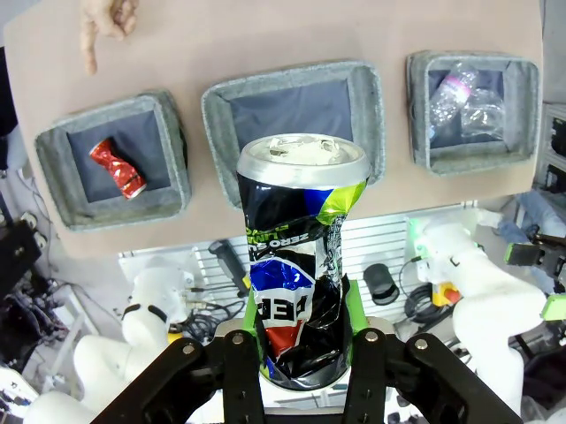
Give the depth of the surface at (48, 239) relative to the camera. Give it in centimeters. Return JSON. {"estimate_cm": 165.1}
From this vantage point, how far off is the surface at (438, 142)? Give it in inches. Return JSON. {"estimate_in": 23.2}
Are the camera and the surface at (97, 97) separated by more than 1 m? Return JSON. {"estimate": false}
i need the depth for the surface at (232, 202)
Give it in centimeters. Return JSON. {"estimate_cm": 55.0}
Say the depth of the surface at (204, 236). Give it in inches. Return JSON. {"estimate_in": 26.3}
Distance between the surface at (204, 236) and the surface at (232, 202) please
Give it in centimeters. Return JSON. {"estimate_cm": 15.7}
